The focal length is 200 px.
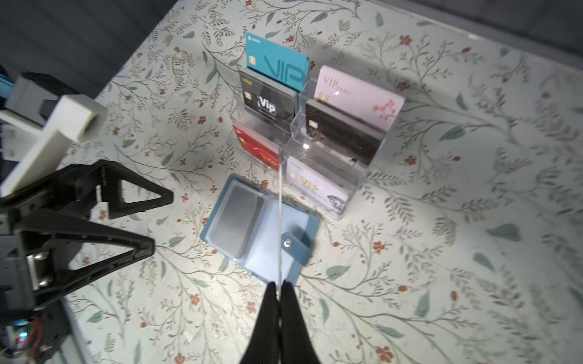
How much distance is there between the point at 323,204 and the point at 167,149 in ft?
0.99

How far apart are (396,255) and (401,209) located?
0.174ft

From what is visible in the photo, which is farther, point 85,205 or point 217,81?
point 217,81

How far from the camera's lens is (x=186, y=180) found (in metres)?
0.35

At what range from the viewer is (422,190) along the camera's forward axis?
258 millimetres

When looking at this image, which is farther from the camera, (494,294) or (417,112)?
(417,112)

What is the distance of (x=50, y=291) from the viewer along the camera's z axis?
0.492 feet

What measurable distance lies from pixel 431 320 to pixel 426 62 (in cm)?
31.4

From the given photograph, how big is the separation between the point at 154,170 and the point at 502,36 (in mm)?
580

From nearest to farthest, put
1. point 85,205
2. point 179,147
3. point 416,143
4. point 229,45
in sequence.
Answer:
point 85,205 < point 416,143 < point 179,147 < point 229,45

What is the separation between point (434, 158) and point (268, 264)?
0.25m

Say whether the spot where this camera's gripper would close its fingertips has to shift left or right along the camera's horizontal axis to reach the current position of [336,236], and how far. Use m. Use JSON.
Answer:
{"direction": "right", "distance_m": 0.074}

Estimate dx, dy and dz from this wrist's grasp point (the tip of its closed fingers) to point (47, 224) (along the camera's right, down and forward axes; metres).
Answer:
(-0.158, -0.020, 0.045)

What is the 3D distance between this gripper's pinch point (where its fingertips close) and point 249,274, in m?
0.21

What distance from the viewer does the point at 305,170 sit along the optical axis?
255 mm

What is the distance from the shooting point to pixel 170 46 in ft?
1.49

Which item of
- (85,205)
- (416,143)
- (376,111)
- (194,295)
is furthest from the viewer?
(194,295)

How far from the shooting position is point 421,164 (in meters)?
0.27

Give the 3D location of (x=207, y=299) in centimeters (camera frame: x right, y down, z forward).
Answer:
(-10.5, 16.4, 29.3)

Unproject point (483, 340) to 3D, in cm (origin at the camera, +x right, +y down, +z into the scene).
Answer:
(20.8, 15.7, 21.0)

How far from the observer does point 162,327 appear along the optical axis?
11.80 inches

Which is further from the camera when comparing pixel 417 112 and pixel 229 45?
pixel 229 45

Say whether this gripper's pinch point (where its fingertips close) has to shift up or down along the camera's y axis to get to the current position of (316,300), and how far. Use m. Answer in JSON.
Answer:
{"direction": "down", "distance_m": 0.094}

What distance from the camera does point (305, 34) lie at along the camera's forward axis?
36.7 centimetres

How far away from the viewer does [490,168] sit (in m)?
0.24

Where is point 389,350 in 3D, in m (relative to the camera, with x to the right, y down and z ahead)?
(0.121, 0.181, 0.227)

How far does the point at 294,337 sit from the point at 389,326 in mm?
234
